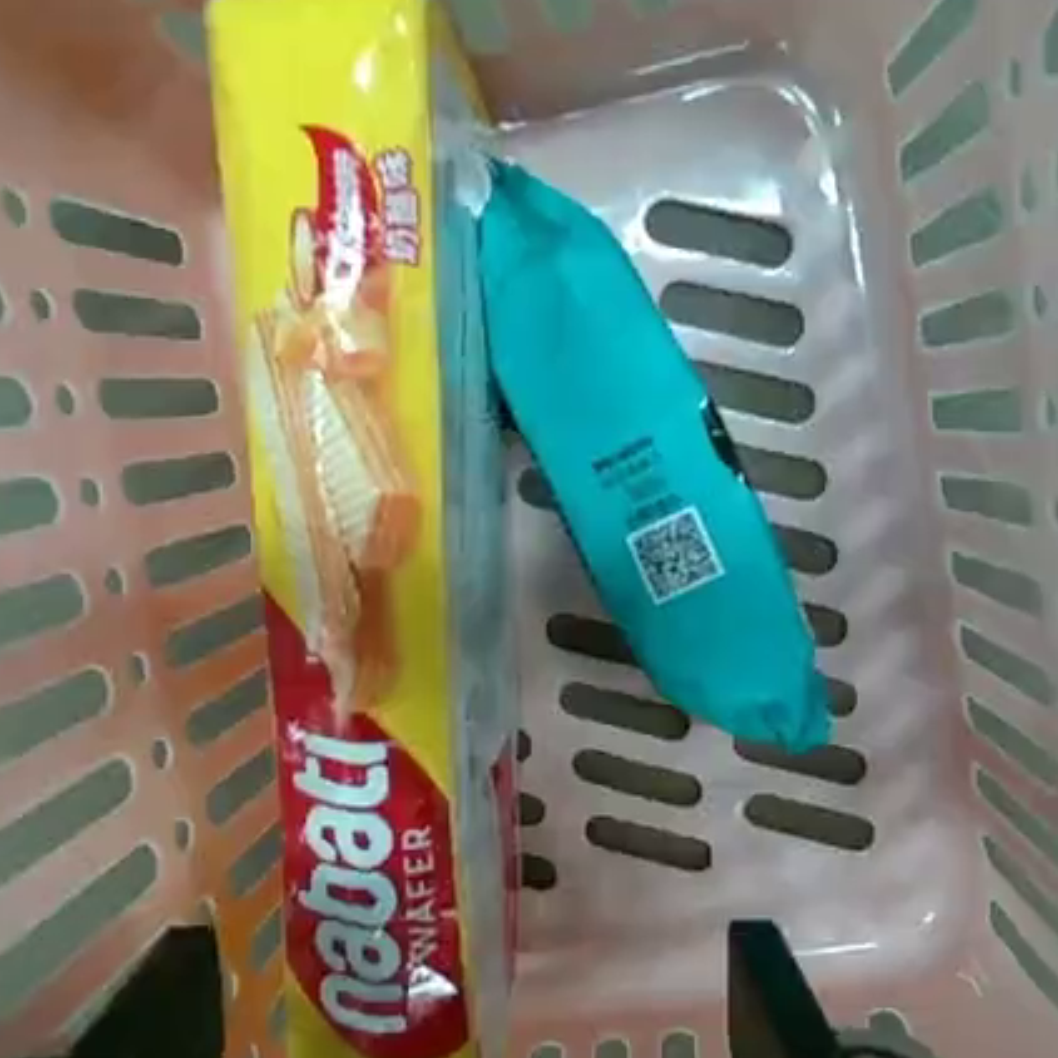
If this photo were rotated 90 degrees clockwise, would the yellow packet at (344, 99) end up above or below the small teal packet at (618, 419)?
Above
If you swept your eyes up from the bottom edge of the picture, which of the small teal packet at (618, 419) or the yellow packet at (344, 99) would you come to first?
The small teal packet
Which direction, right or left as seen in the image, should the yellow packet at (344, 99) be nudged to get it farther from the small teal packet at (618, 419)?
Left
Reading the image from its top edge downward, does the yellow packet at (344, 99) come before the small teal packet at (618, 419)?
Yes
